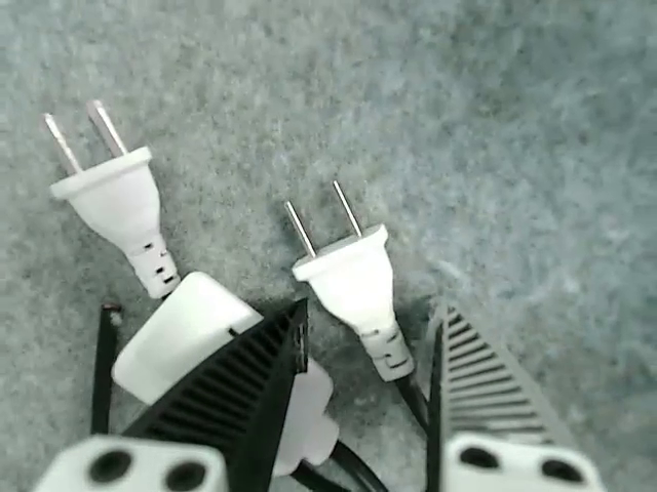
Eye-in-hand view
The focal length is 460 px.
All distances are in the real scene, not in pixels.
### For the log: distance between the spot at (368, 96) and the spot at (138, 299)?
Roughly 3.2 inches.

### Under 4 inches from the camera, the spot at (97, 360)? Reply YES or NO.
NO.

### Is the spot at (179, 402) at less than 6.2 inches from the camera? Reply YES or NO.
YES.

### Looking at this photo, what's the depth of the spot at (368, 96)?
Roughly 4.1 inches.

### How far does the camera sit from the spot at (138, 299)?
Roughly 5.0 inches.

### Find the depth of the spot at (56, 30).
Roughly 4.4 inches.

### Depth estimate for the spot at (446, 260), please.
Roughly 4.4 inches.

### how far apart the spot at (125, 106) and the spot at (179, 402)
Roughly 2.8 inches.

